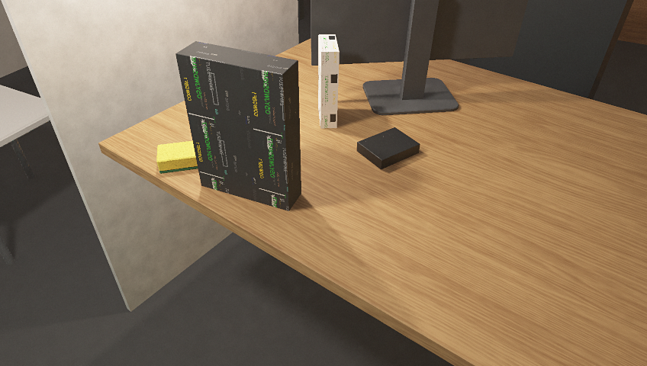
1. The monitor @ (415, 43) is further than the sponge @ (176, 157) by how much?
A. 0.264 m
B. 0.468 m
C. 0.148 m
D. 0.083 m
C
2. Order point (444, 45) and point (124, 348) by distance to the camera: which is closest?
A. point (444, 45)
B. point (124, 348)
A
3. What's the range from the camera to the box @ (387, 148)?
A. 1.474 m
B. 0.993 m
B
